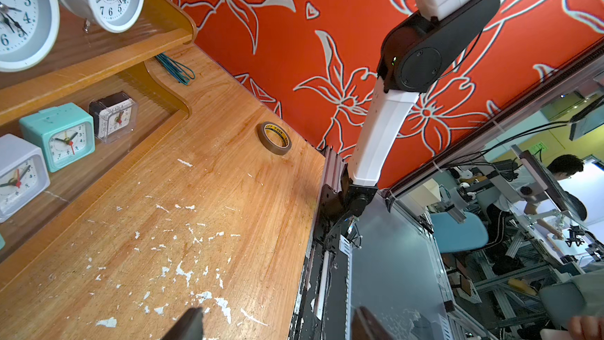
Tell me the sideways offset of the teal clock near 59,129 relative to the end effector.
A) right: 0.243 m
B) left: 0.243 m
B
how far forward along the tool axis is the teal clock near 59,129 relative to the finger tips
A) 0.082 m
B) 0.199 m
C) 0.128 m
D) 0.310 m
B
